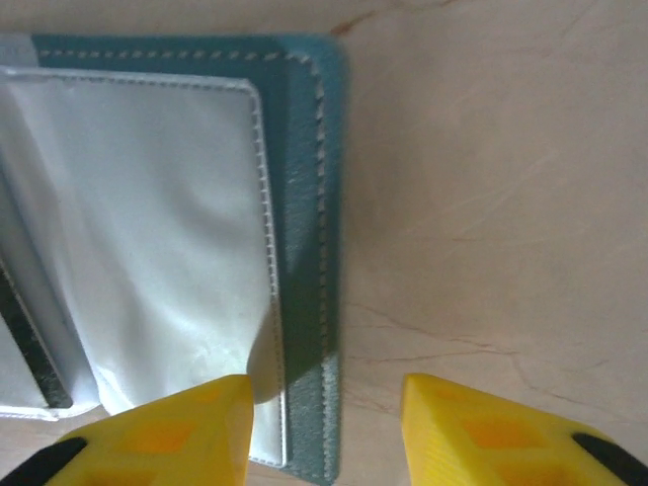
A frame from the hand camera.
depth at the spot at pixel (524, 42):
7.0 centimeters
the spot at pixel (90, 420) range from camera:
13.7 centimeters
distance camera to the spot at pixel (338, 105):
7.7 centimeters
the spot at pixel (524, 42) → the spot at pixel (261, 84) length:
4.8 centimeters
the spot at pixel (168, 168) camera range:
8.7 centimeters
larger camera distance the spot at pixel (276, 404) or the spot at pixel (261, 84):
The spot at pixel (276, 404)
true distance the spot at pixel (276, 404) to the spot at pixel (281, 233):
5.7 centimeters
